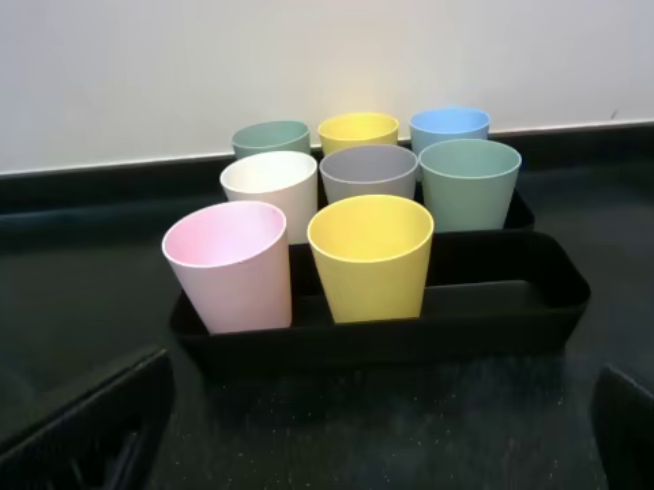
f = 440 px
check: width of the pink cup at pixel column 225, row 242 < 2 inches?
=> No.
Based on this photo, what's the distance between the yellow cup at pixel column 371, row 230 and the pink cup at pixel column 225, row 242? Use inches. No need to be exact.
=> 4
how far away is the pink cup at pixel column 225, row 242 from the camera in this shot
Use inches. No need to be exact.
=> 11
More than 3.5 inches wide: is that true of the yellow cup at pixel column 371, row 230?
=> No.
